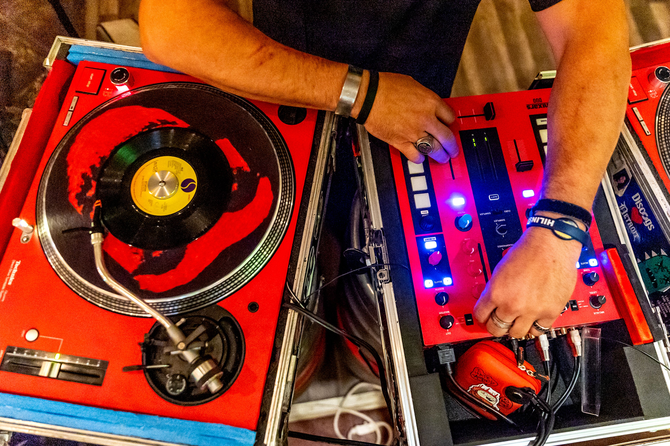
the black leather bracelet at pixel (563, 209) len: 2.6 inches
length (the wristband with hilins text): 2.8 inches
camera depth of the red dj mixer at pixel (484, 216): 21.8 inches
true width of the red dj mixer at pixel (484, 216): 9.6 inches
